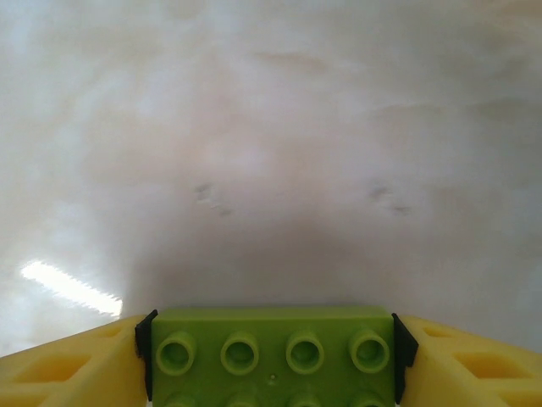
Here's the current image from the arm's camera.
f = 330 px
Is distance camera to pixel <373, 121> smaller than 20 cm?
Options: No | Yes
Yes

